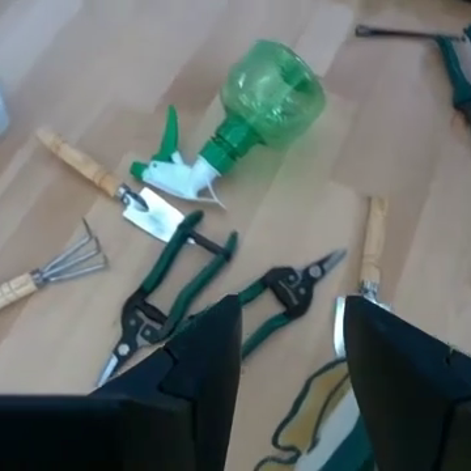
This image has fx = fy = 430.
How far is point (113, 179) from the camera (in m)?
0.381
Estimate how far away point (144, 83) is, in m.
0.441
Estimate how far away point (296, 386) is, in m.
0.341
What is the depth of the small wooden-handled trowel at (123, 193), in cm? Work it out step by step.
Real size ≈ 15.4 cm
Endpoints: (36, 132), (174, 229)
Size in pixels = √((174 - 36)² + (229 - 132)²) = 169 px
Depth = focal length × real size / size in pixels = 430 × 15.4 / 169 = 39.2 cm
